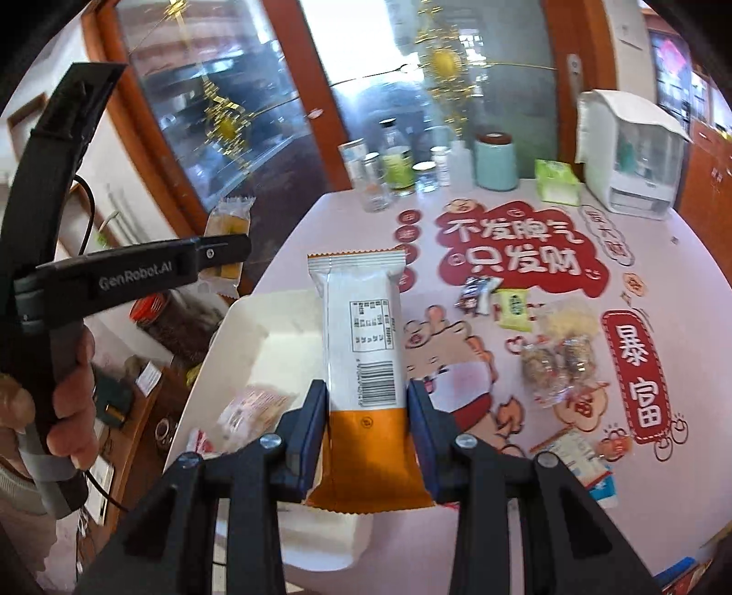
### please estimate depth for pixel (483, 262)
Options: 74 cm | 44 cm
44 cm

### please estimate depth for pixel (426, 545)
Options: 21 cm | 12 cm
21 cm

### please estimate depth for pixel (314, 272)
Options: 10 cm | 14 cm
14 cm

